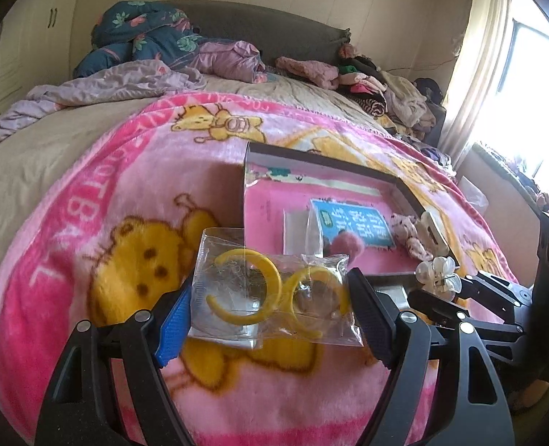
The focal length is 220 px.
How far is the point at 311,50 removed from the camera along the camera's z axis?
4.947 ft

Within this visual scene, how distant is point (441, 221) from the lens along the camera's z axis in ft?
1.299

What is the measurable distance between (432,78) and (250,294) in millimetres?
2565

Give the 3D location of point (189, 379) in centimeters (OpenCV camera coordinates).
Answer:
(-6.0, 11.2, 12.2)

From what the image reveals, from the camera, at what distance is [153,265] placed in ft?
0.598

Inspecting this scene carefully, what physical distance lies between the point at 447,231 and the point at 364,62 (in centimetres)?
187.6

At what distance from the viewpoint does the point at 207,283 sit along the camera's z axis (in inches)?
3.70

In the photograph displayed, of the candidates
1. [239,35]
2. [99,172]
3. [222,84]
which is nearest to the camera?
[99,172]

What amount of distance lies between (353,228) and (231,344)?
0.693 feet

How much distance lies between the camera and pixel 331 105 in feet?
3.269

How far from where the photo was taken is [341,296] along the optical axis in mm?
104

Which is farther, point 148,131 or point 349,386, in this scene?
point 148,131

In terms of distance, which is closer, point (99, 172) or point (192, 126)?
point (99, 172)

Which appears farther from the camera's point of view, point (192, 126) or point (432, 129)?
point (432, 129)

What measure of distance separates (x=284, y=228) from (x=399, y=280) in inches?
5.51

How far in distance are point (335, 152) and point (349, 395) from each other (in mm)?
463

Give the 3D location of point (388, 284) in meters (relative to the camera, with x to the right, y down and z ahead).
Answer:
(0.118, 0.065, 0.204)

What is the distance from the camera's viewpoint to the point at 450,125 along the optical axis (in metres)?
1.330

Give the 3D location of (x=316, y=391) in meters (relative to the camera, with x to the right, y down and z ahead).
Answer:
(0.034, 0.139, 0.143)

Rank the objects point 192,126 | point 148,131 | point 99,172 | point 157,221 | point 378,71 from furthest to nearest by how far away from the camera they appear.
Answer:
point 378,71 > point 192,126 > point 148,131 > point 99,172 > point 157,221

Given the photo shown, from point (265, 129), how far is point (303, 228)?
32.2 cm

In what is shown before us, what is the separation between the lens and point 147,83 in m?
0.558

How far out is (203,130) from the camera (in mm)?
402
